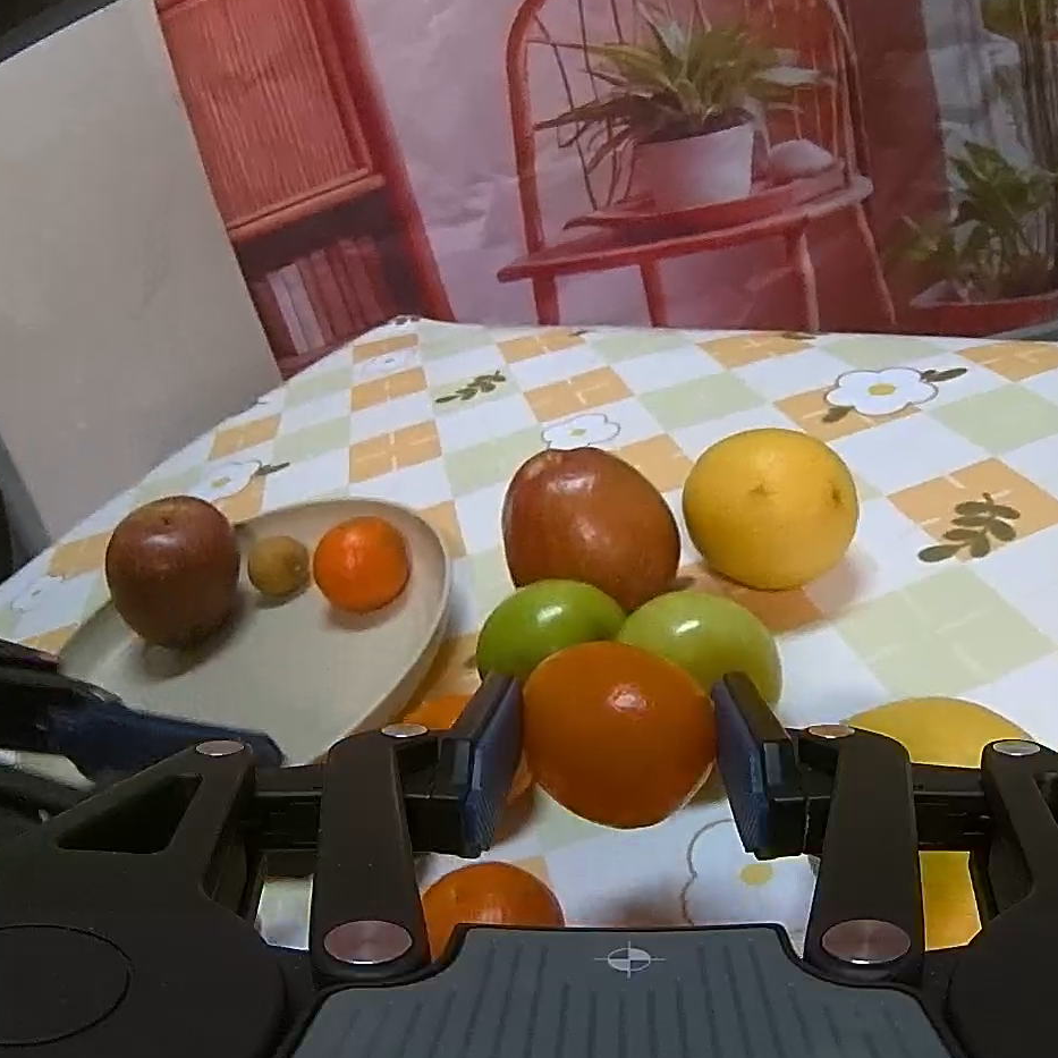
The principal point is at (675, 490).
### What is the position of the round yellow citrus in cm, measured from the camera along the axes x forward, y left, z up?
(26.5, -4.7, -0.3)

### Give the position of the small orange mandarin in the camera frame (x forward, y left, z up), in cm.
(32.3, 10.2, -2.7)

